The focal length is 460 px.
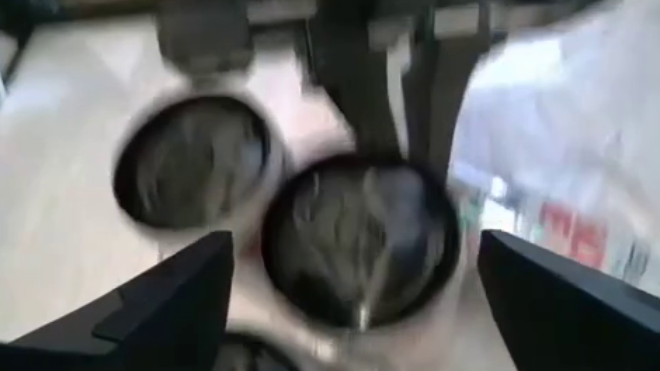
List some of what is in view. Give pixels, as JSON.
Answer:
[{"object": "dark can tops", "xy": [360, 241]}]

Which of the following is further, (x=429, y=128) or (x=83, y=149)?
(x=83, y=149)

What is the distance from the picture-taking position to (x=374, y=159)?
19.0 centimetres

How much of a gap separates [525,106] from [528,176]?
5.3 cm

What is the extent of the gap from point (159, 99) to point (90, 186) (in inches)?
3.60

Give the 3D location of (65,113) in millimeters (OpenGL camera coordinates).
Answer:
(-241, 66, -402)

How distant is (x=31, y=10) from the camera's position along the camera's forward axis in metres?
0.437

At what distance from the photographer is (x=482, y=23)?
186mm

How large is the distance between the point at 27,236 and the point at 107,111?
12.1 centimetres

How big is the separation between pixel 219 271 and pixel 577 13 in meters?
0.182

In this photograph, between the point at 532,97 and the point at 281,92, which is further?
the point at 281,92

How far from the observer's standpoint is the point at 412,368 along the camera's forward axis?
0.256m

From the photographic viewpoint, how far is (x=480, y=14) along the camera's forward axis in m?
0.185

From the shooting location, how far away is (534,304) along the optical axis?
0.279 feet

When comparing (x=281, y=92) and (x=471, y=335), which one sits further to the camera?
(x=281, y=92)

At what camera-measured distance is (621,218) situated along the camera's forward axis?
0.268 m

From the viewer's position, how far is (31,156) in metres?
0.387

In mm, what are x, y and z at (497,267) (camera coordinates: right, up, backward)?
(36, -17, -98)
